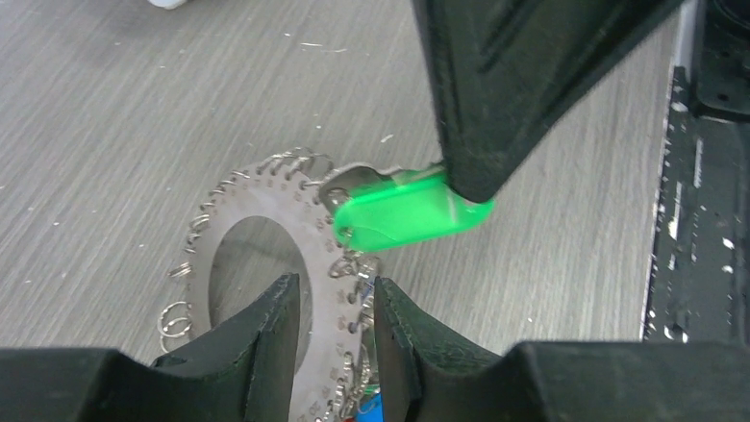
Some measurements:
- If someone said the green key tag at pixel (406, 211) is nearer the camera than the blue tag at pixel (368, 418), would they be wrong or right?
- Right.
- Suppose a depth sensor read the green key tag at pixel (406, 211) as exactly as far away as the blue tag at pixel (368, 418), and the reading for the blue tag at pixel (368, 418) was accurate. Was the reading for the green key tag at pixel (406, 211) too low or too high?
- Too high.
